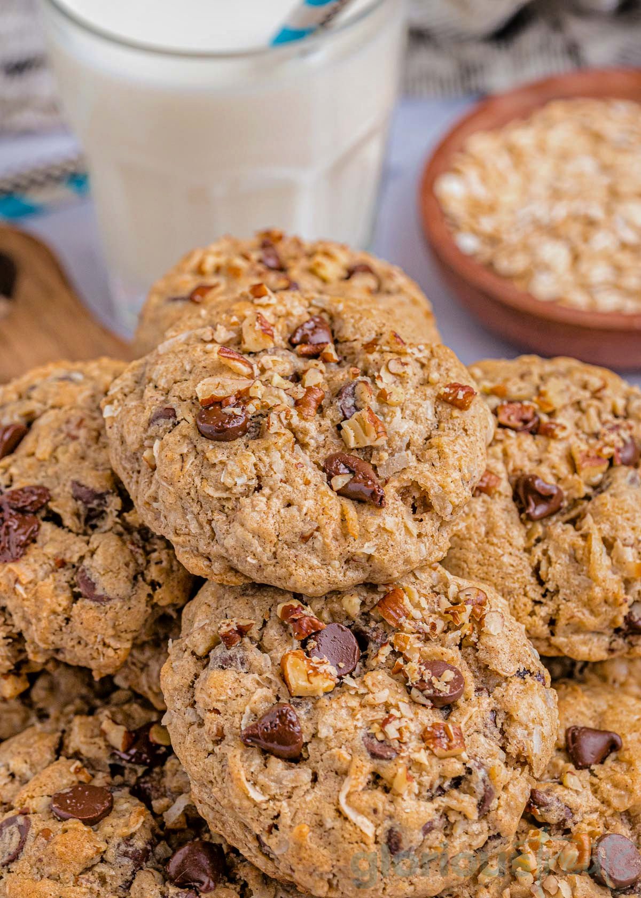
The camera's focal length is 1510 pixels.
Question: In this picture, how far from the camera is the chocolate chip at (83,804)? (in centimeters) Just the number.
Answer: 27.8

Question: Can you tell how far the cookie with pecans at (297,443) is from the camera? (in centimeters) Just the number.
Answer: 27.1

Question: Where along the depth axis is the spot at pixel (395,393), counting from the camera? (in centimeters) Just the number.
Answer: 27.5

Question: Need depth of the spot at pixel (181,669) from the camera. (in centimeters) Just the number.
Answer: 27.2

Question: If I'm looking through this camera, how far away is the spot at pixel (279,726)? (in centimeters) Just the number.
Answer: 25.7

Question: quick q: the spot at pixel (367,280) under 20 cm from the cam? Answer yes or no.
Answer: No.

Question: how far is the chocolate chip at (83,804) from the cookie with pecans at (297,443) in real life
(in centimeters) Just the number.
Answer: 7.8

